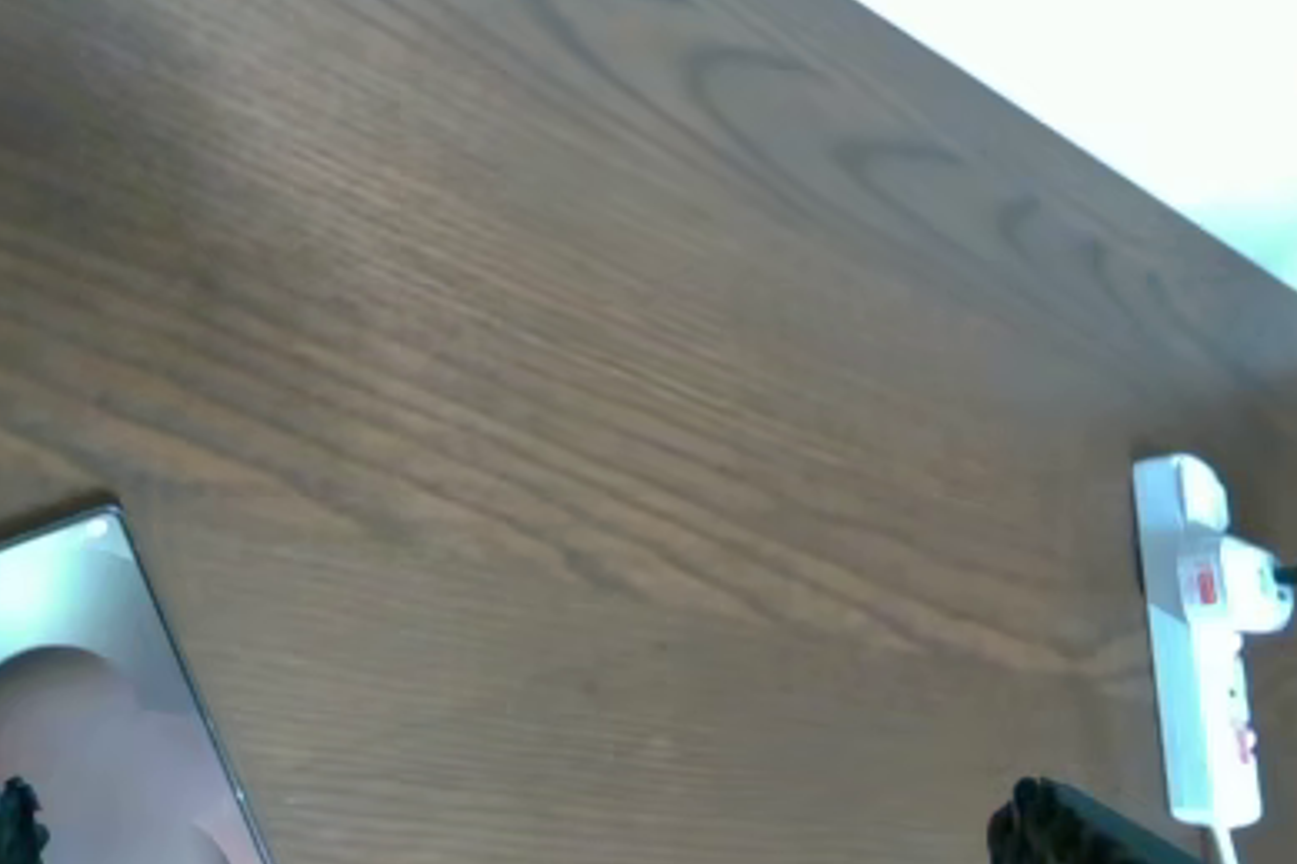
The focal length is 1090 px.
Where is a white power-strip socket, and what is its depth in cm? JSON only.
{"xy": [1215, 592], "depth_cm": 57.3}
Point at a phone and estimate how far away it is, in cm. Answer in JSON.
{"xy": [15, 668], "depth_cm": 27.8}
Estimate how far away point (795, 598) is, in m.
0.459
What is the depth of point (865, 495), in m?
0.500
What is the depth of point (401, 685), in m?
0.348
